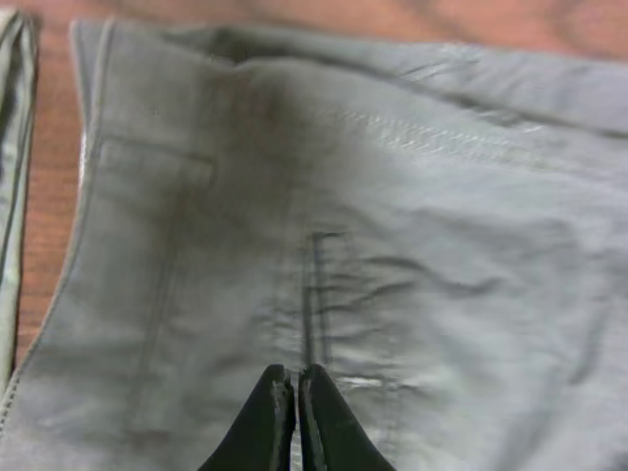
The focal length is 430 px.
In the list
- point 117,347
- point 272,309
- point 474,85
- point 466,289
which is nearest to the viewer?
point 117,347

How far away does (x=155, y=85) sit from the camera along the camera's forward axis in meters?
0.198

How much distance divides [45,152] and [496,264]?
0.228 m

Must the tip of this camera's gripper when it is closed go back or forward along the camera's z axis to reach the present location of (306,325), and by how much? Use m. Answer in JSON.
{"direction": "forward", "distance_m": 0.105}

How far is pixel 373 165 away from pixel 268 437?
175mm

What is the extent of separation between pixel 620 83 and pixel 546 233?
11.8 cm

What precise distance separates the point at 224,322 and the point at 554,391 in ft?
0.563

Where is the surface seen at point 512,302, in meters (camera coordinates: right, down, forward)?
(0.103, 0.035, 0.225)

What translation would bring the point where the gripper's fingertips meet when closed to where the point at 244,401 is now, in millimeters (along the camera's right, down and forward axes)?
(-27, 40, 92)

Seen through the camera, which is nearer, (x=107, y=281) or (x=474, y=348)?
(x=107, y=281)

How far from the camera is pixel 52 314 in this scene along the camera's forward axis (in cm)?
17.4

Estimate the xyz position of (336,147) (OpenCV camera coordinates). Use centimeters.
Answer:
(1.1, -4.5, 21.7)

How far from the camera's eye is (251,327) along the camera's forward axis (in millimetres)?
193

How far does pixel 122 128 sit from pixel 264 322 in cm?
11.0

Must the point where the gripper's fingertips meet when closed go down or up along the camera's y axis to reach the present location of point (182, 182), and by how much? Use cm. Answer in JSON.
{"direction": "up", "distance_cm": 5.8}

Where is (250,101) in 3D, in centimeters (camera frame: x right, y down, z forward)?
(-3.2, -6.7, 21.0)

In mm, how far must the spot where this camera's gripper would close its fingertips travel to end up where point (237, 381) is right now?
102

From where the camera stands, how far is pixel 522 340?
0.222m

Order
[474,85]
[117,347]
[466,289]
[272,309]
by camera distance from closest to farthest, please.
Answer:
[117,347]
[272,309]
[466,289]
[474,85]

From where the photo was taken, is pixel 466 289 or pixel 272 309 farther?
pixel 466 289

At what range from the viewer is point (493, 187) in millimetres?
232

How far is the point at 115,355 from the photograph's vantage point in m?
0.176

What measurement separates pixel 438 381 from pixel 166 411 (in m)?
0.127

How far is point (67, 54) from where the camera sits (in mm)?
195

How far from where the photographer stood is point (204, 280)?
0.628 feet

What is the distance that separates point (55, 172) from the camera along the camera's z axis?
0.186 metres
